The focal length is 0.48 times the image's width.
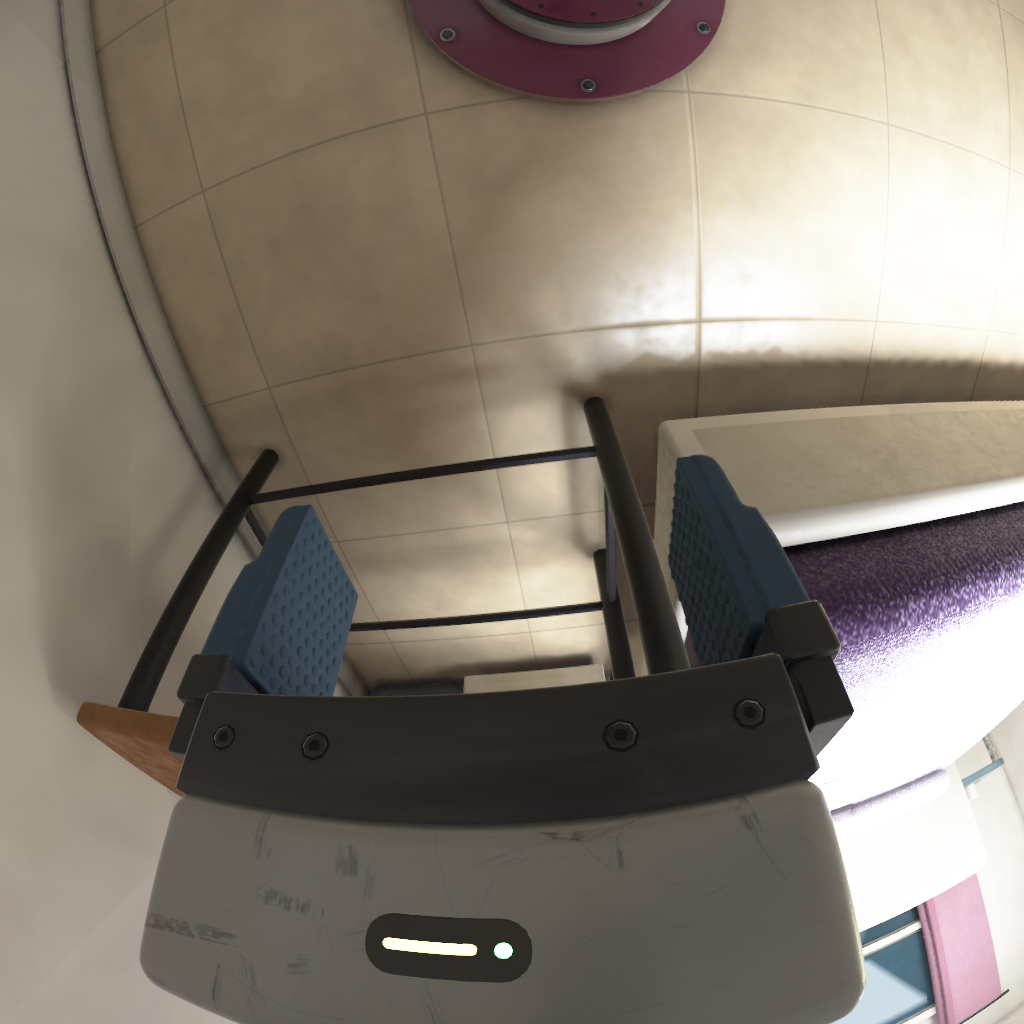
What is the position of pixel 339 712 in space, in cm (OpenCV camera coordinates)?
(-2.6, 3.0, 6.6)

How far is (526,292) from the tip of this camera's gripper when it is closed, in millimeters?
872

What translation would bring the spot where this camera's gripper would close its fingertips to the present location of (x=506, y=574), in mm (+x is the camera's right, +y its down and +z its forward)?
(-12, 172, 1251)

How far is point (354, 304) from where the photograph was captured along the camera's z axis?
2.921 feet

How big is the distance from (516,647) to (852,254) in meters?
1.51

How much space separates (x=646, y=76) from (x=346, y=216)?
60.8 cm

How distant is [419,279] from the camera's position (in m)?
0.86

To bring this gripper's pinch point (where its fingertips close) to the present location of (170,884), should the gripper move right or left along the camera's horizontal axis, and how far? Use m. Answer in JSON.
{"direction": "left", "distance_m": 0.044}

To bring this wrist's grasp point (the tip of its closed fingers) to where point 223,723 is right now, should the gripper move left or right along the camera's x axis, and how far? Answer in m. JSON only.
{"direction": "left", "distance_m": 0.043}

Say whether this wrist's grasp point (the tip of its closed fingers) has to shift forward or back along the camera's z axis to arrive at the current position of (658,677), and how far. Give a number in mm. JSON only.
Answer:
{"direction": "back", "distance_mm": 68}

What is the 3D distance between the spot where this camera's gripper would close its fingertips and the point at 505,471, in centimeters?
103.1

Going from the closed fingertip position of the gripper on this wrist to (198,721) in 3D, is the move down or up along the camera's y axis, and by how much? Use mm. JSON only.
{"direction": "down", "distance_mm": 29}

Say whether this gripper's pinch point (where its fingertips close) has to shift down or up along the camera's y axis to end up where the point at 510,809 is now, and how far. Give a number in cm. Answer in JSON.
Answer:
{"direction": "down", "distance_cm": 3.0}

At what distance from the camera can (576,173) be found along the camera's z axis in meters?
0.73

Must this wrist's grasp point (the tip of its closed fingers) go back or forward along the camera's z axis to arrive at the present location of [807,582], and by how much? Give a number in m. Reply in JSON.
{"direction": "forward", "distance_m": 0.552}

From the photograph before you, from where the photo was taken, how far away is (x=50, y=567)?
55.9cm

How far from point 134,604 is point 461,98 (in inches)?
44.78

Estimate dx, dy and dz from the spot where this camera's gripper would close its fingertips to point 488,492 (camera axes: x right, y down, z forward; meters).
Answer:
(-0.054, -0.054, 1.065)

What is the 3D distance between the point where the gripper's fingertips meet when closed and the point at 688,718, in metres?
0.08

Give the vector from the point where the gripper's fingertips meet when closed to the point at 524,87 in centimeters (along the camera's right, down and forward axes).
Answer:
(2.5, -71.6, 46.5)
